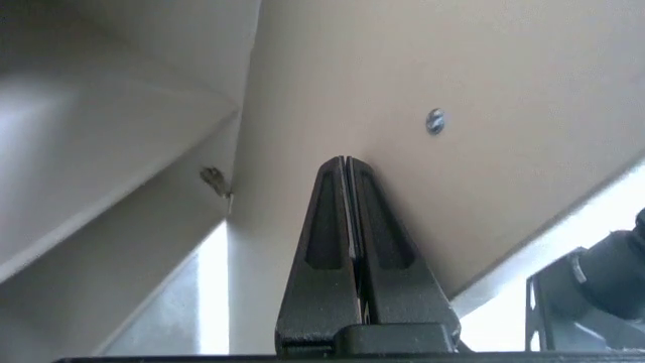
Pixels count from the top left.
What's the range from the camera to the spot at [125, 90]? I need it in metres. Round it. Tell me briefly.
From where the picture was taken, the spot at [125, 90] is about 0.41 metres away.
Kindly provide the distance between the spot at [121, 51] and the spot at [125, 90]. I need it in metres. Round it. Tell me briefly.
As the crow flies, the spot at [121, 51] to the spot at [125, 90] is 0.08 metres.
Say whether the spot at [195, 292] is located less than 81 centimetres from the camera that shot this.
yes
